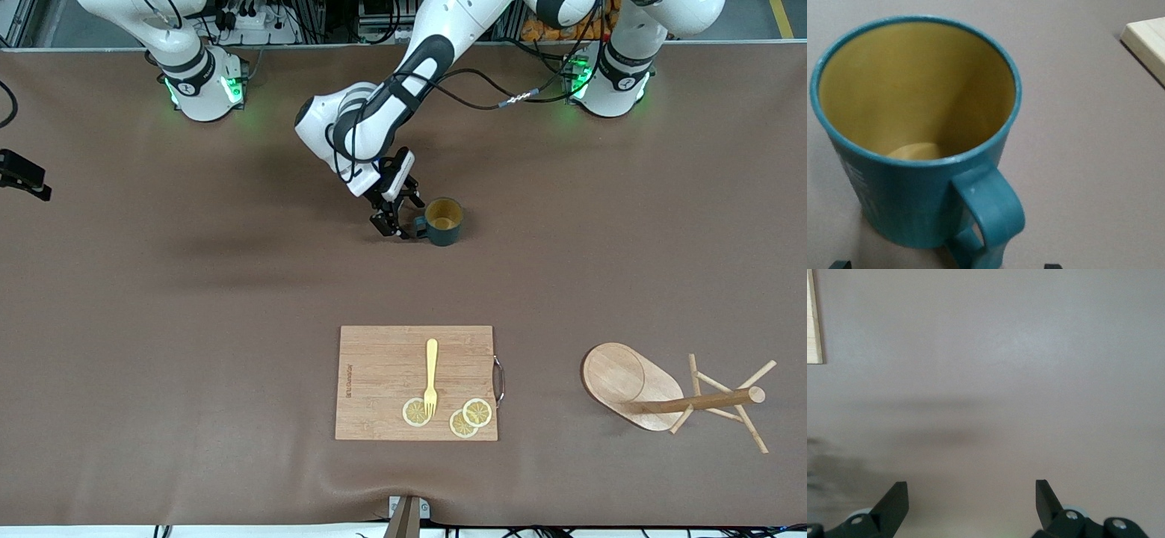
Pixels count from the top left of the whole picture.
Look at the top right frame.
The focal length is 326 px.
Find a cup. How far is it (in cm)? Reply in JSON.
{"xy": [909, 164], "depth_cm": 10.6}
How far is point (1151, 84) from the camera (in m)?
0.286
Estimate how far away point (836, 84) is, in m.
0.137
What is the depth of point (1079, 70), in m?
0.287
